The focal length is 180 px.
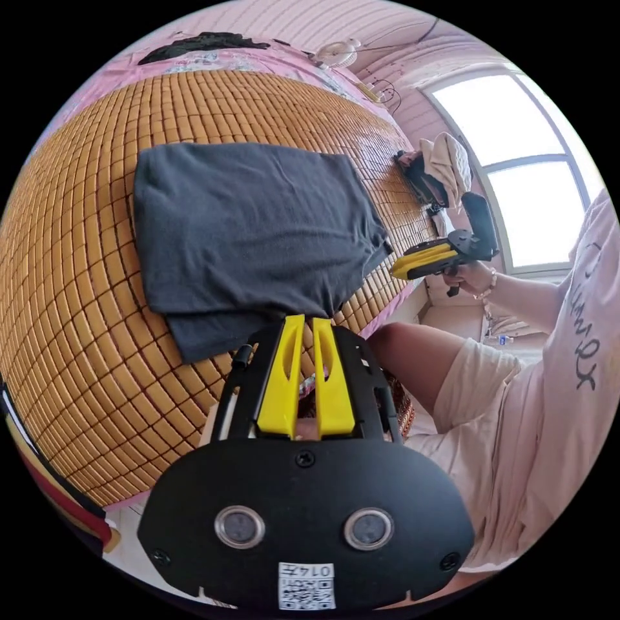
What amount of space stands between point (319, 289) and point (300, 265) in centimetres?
5.9

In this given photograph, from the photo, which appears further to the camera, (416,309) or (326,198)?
(416,309)

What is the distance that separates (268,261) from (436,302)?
2611 mm

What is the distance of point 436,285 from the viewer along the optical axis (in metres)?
2.085

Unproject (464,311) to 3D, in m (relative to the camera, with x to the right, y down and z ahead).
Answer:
(1.894, -0.057, 1.786)

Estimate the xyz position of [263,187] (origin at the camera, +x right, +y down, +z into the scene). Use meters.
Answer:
(-0.093, -0.245, 0.290)

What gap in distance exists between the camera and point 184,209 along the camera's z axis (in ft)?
0.696

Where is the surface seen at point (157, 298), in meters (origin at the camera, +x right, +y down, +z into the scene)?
(-0.210, -0.025, 0.195)

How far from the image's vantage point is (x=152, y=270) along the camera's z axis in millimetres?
188

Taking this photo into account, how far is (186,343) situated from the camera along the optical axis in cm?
21.8

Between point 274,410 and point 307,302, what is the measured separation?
0.913 ft

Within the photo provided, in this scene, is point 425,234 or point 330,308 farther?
point 425,234

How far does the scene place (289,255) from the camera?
0.320 meters

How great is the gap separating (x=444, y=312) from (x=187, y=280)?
260.8 cm

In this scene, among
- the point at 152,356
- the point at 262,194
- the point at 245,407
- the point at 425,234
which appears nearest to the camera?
the point at 245,407

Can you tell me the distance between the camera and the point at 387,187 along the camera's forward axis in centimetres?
57.3

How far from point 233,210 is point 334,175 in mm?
314

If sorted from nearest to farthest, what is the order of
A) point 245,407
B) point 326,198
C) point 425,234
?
point 245,407 < point 326,198 < point 425,234

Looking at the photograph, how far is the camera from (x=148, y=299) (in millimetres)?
188

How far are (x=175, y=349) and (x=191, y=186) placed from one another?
10.25 inches

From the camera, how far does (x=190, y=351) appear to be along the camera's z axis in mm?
220

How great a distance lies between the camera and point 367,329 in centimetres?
45.3
